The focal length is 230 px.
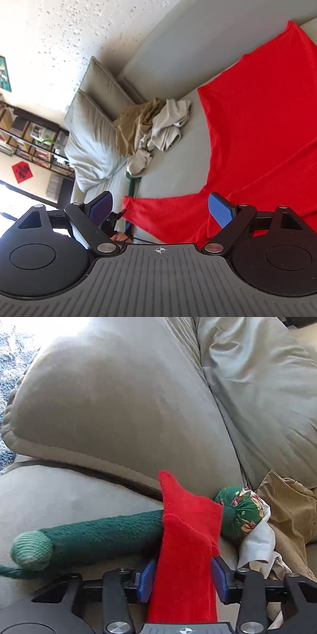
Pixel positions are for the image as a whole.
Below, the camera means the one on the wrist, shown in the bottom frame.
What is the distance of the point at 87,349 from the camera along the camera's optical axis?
197 mm

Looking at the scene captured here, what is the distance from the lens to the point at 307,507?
1.289 ft

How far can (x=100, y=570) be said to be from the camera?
0.124 metres

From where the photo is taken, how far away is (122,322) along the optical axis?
0.837 ft

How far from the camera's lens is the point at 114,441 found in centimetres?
20.3

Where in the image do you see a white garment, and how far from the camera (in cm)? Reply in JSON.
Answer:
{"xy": [260, 542], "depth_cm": 26.1}

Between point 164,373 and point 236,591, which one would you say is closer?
point 236,591

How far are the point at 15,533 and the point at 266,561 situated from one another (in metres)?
0.260

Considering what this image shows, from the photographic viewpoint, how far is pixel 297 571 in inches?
12.61

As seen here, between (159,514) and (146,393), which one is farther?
(146,393)

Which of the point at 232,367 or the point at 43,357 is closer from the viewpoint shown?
the point at 43,357

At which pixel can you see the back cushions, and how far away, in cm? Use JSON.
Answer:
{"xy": [129, 392], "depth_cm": 21.6}

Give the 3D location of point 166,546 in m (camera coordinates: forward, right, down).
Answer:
(0.146, 0.005, 0.047)

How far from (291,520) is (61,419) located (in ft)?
1.349

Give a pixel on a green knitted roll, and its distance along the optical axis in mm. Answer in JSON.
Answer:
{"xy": [98, 540], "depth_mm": 116}

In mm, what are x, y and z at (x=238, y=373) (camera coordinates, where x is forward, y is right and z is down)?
(507, 190, -262)

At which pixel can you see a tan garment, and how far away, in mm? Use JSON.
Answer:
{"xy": [291, 512], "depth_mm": 376}

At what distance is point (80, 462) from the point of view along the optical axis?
0.604 ft

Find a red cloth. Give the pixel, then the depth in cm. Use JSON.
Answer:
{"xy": [184, 555], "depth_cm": 14.8}

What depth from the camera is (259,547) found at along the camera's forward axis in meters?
0.256

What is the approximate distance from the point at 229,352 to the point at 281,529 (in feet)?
1.595

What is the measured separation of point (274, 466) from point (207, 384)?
0.239 meters
